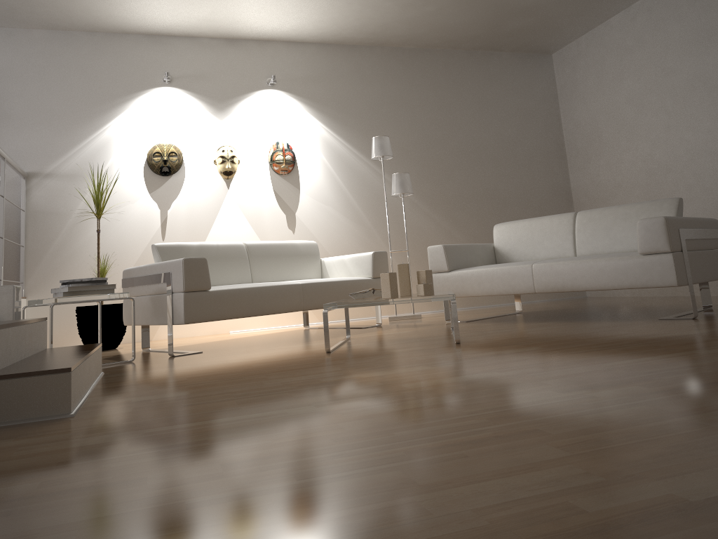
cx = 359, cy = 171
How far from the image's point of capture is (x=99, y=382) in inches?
108

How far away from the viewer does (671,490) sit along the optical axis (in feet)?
3.03

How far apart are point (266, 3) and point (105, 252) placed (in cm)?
257

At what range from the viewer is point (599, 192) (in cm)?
649

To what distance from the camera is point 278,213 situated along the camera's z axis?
5.85m

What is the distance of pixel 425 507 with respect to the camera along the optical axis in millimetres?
937

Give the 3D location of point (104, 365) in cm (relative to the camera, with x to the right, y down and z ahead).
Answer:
(-144, 109, 346)

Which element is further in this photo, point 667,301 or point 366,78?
point 366,78

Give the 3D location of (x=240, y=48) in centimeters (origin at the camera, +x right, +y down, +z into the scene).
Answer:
(-117, -120, 605)

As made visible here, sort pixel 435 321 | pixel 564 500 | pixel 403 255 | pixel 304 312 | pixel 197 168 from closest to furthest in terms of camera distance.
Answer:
pixel 564 500 → pixel 435 321 → pixel 304 312 → pixel 197 168 → pixel 403 255

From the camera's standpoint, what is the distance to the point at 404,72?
6.57m

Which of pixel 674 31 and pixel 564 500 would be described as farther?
pixel 674 31

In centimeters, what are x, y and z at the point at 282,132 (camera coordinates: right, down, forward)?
(-74, -37, 601)

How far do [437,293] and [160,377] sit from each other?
155 centimetres

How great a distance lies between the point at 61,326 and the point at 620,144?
5.45 metres

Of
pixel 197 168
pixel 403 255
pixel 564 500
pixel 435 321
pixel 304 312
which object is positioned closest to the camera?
pixel 564 500

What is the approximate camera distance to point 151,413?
1.90 metres

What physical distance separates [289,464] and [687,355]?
1.62 m

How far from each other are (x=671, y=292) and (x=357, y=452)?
5.23m

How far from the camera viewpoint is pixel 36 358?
2.44m

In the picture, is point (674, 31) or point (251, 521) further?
point (674, 31)

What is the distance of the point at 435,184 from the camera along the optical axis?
21.1 feet

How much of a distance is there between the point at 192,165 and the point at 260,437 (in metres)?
4.47
